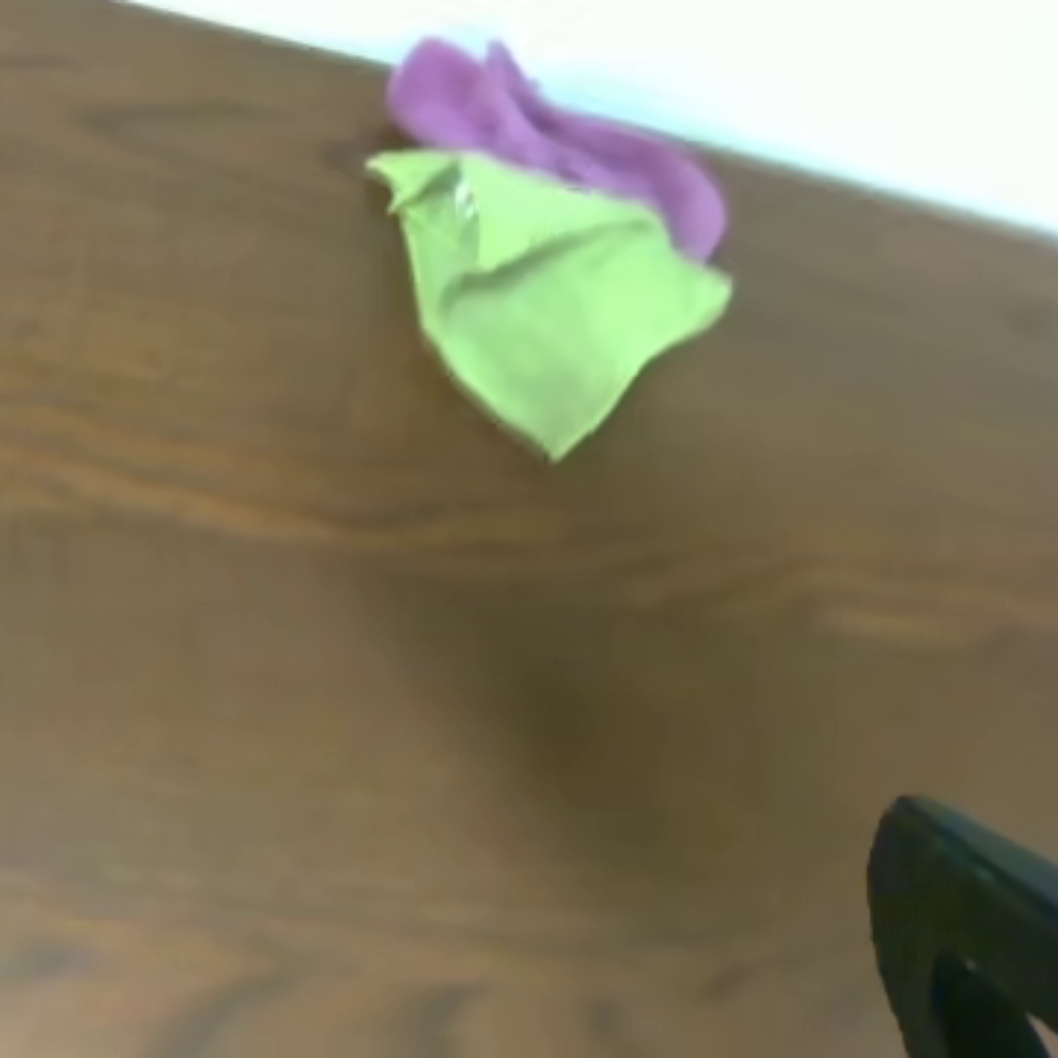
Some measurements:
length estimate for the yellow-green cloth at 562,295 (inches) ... 7
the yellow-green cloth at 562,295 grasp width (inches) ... 4
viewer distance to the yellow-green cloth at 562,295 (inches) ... 19
